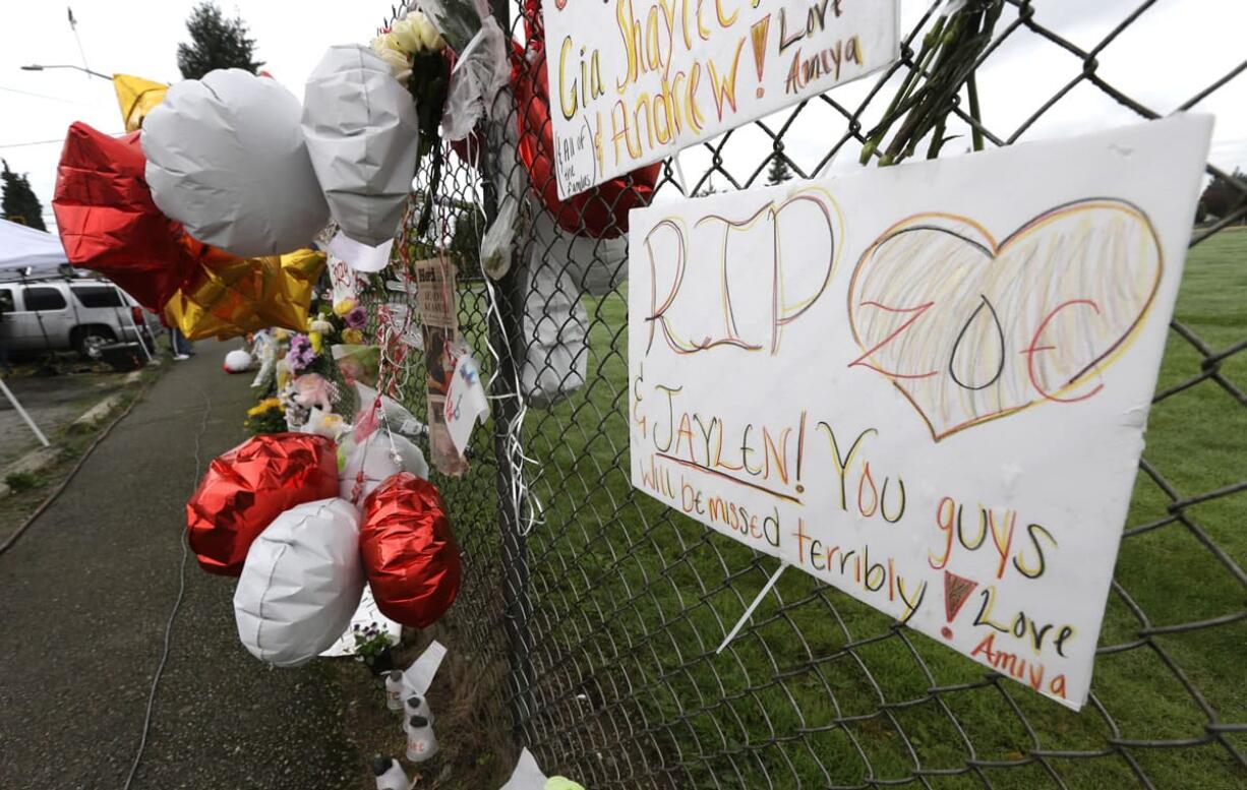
Q1. Is the separation between the yellow balloon @ (246, 296) and the camera under 2.6 m? Answer in JSON.
A1. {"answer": true}

Q2. How far into the scene is the white balloon @ (360, 141), counting from the camera? (in m) Answer in JSON.
A2. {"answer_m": 1.26}

Q3. distance from camera to the bouquet of flowers @ (422, 82)? (in m) Answer in JSON.
A3. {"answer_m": 1.40}

